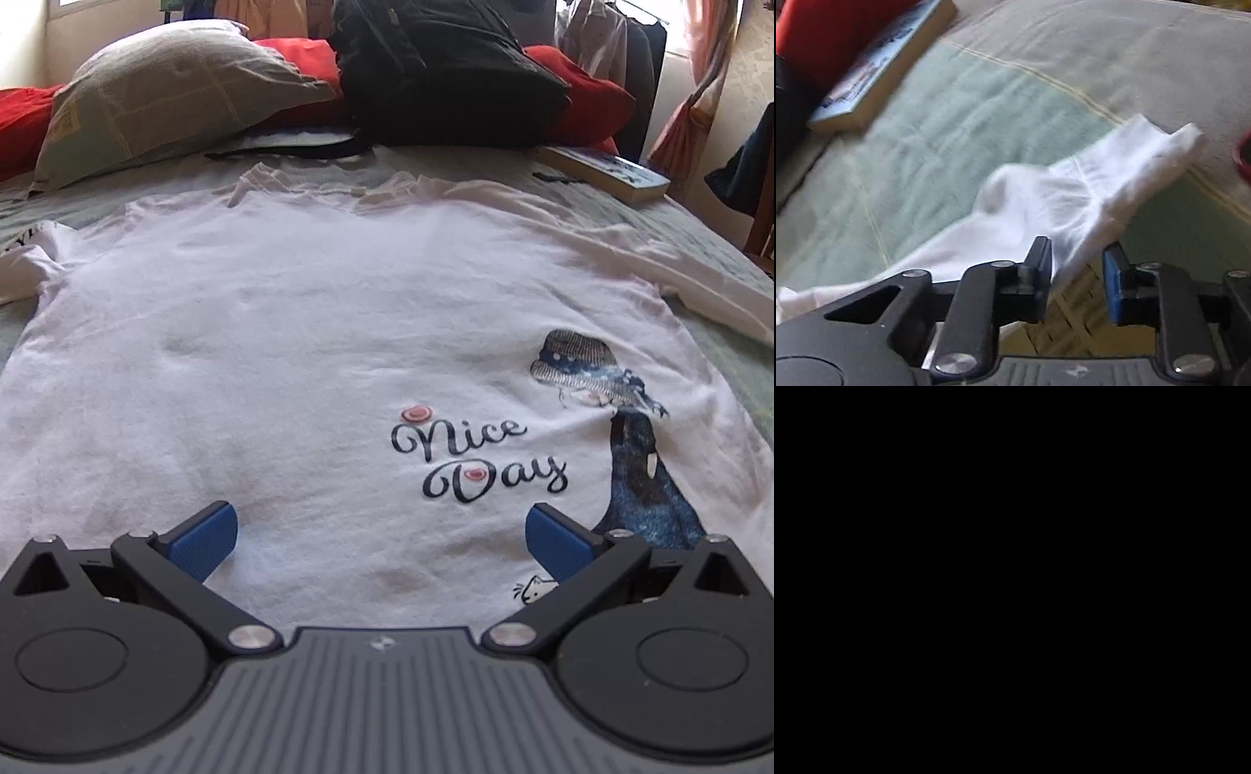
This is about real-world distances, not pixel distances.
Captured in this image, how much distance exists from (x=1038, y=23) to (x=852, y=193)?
259 mm

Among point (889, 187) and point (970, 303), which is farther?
point (889, 187)

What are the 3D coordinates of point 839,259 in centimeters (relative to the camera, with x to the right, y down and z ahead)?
(-15.1, 5.9, 32.1)

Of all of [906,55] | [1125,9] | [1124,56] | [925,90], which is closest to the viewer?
[1124,56]

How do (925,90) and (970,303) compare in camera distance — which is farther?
(925,90)

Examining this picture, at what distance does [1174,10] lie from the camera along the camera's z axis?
0.987 feet

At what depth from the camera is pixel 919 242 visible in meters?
0.272

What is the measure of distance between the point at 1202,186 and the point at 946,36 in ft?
1.456

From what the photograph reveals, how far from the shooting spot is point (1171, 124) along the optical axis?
21.5cm

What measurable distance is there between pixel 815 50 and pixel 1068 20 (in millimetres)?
527

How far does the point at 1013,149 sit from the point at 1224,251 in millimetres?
161

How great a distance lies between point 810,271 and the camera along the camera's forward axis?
34.0cm

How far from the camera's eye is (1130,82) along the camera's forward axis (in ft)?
0.847

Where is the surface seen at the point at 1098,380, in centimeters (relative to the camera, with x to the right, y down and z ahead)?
(1.3, 3.0, 5.8)

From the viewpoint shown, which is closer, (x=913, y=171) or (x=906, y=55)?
(x=913, y=171)

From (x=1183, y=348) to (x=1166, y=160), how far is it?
0.368 feet

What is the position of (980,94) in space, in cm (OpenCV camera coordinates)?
(-3.0, -8.7, 35.1)

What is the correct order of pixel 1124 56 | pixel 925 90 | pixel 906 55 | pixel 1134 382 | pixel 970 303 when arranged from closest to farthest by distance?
pixel 1134 382 → pixel 970 303 → pixel 1124 56 → pixel 925 90 → pixel 906 55

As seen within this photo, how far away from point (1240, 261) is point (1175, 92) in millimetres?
124

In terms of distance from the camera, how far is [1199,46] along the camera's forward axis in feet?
0.823

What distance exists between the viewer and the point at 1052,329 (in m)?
0.179

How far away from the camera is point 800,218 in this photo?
0.425 m

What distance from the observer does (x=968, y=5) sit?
0.583 m
